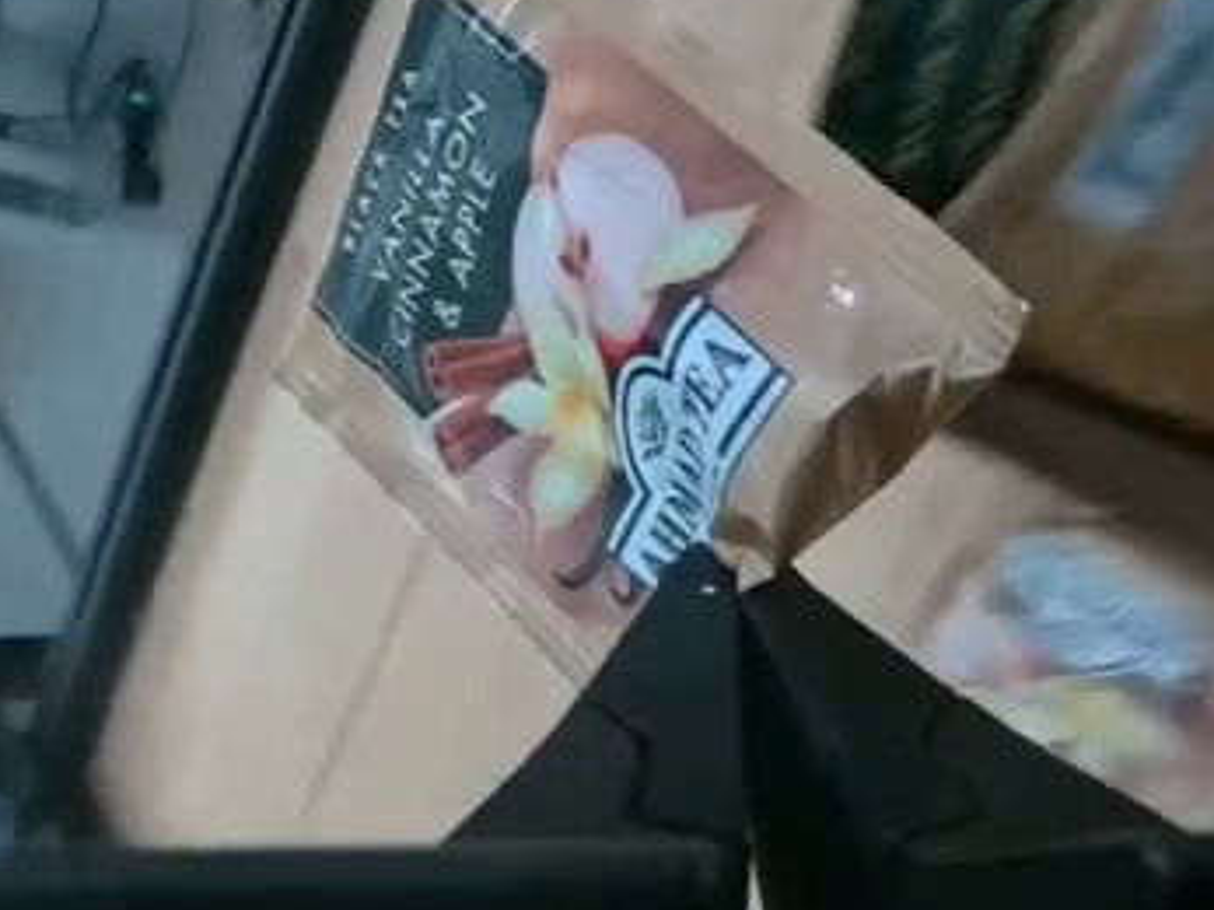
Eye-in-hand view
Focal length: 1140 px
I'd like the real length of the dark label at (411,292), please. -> Around 4.1 centimeters long.
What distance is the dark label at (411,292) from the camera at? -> It's 12.9 centimeters away.
